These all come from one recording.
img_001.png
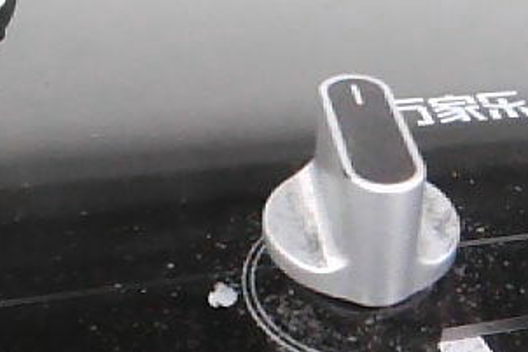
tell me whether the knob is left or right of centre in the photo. right
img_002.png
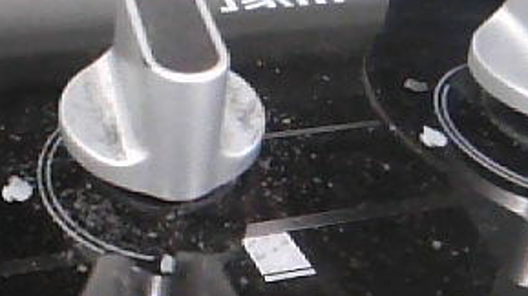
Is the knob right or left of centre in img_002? left
